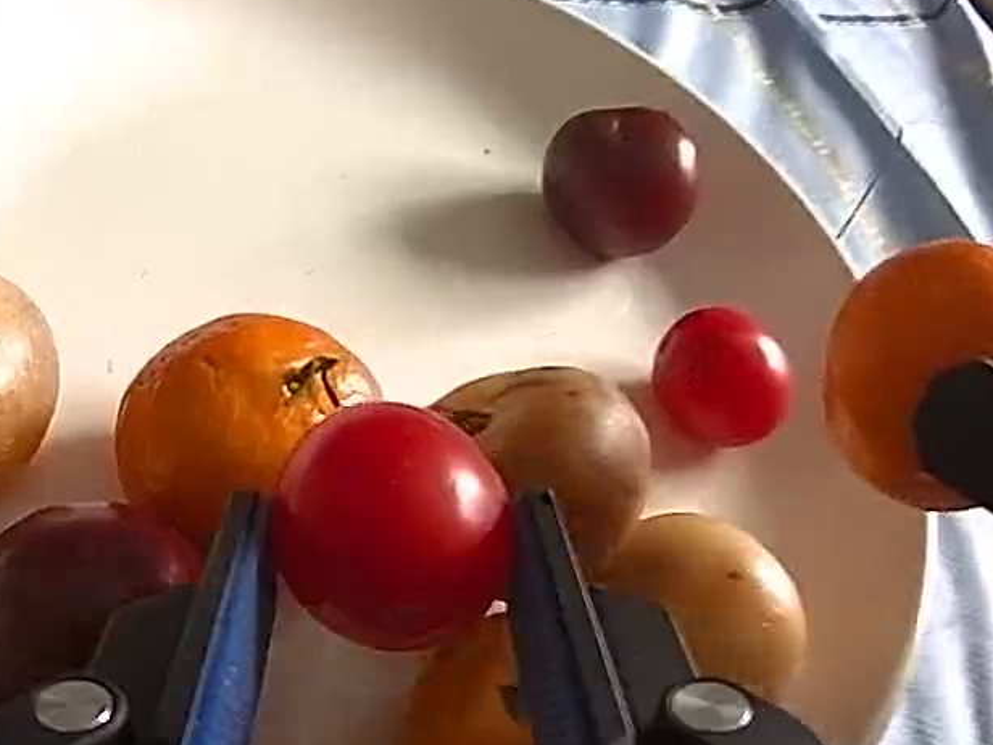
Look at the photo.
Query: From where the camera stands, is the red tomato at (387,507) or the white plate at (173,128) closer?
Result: the red tomato
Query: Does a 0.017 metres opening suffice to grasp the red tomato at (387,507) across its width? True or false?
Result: false
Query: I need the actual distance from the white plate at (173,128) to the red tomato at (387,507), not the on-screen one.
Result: about 15.7 centimetres
